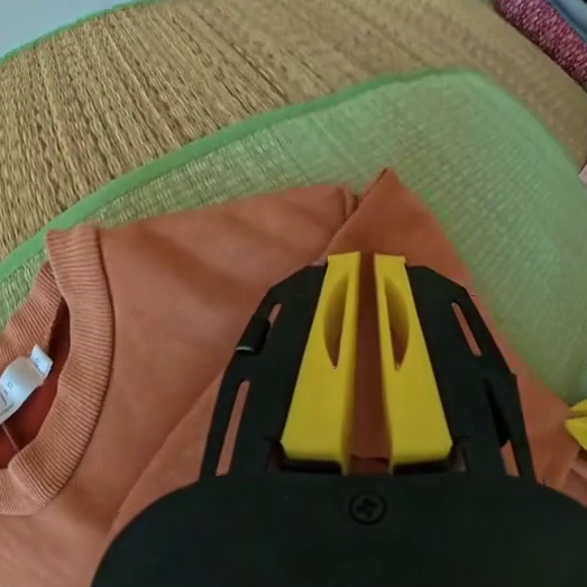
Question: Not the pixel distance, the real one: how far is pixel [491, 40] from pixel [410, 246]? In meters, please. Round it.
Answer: about 0.67 m

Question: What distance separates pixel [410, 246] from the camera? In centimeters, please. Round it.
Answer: about 20 cm

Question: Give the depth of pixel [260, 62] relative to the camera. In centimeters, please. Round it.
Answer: about 30 cm

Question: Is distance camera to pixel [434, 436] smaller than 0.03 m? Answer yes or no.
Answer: no

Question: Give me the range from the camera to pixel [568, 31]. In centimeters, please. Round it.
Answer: about 44 cm

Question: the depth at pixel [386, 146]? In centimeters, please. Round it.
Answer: about 27 cm

